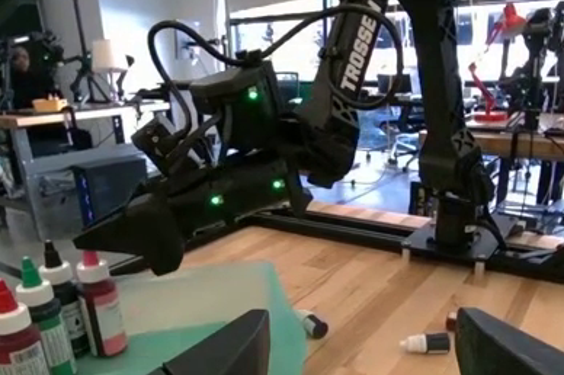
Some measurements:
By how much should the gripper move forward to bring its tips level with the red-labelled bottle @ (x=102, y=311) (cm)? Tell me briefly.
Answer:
Looks like 30.4 cm.
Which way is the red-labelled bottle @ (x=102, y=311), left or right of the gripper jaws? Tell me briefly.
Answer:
Left.
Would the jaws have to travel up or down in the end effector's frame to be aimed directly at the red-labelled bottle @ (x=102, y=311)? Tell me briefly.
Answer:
Move the gripper down.
